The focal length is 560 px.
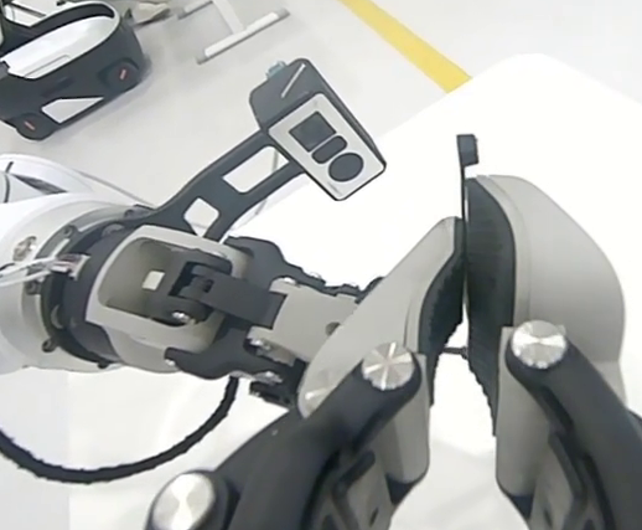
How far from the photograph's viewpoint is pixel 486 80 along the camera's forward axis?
598 millimetres

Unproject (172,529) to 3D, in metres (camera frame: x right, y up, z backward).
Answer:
(-0.016, -0.031, -0.076)

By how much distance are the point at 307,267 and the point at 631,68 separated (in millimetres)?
1413

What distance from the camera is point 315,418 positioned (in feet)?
0.27

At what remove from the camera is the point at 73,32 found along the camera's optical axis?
2.82m

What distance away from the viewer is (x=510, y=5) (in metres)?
1.91

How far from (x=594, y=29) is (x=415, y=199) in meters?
1.52

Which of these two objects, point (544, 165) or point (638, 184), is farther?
point (544, 165)

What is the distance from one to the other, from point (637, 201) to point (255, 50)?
2.44 m

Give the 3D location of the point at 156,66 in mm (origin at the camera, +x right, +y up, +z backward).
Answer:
(-771, 1003, -2947)

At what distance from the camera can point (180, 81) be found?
271.2 centimetres

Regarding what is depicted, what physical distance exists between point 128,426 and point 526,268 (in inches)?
19.41

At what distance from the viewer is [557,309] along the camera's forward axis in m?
0.09

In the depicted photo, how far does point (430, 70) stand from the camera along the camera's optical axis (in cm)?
190.2

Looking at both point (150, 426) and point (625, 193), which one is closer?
point (625, 193)

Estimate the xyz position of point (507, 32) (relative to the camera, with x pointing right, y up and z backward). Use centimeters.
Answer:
(66.9, 84.0, -182.7)

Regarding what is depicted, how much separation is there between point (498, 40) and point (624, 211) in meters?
1.66

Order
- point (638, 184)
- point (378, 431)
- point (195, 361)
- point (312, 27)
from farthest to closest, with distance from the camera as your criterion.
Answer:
1. point (312, 27)
2. point (638, 184)
3. point (195, 361)
4. point (378, 431)

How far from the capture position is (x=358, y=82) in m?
2.06

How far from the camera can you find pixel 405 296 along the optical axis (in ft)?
0.33

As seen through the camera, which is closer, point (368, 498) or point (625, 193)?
point (368, 498)

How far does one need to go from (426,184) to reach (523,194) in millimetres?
442

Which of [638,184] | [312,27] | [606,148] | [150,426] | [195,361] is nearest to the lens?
[195,361]
